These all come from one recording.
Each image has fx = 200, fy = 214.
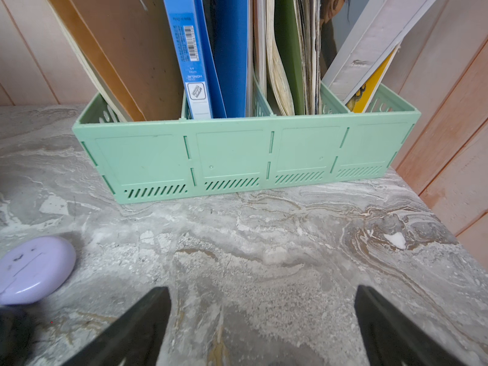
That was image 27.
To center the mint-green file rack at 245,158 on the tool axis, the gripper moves 2.0cm to the left and 1.3cm up.
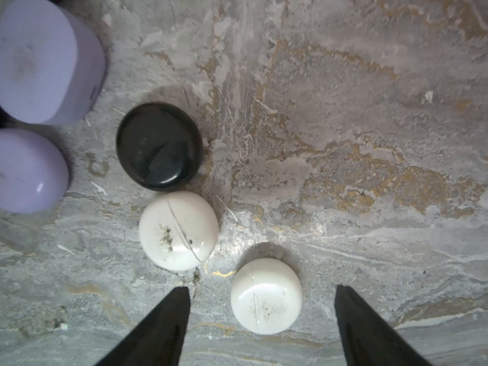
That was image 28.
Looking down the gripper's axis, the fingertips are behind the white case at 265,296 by 2.5cm.
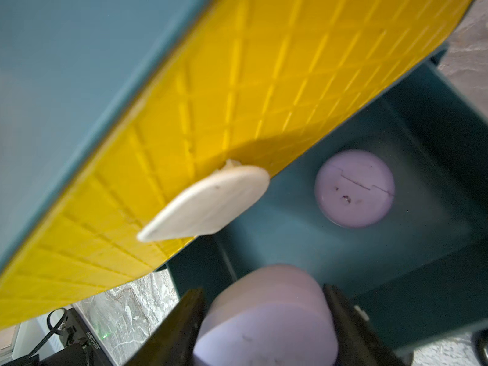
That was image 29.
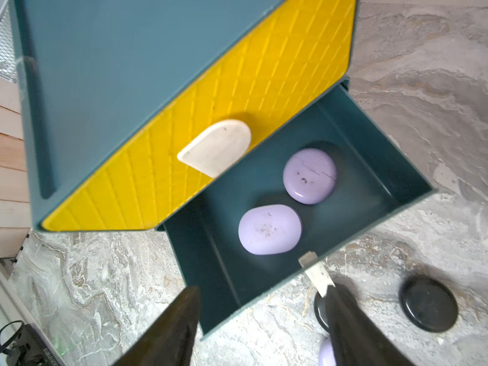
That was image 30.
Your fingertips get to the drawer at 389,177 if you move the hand 10.2cm to the right, 1.5cm up and 9.1cm forward.
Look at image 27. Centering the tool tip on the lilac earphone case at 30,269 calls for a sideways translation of 18.0cm to the left.
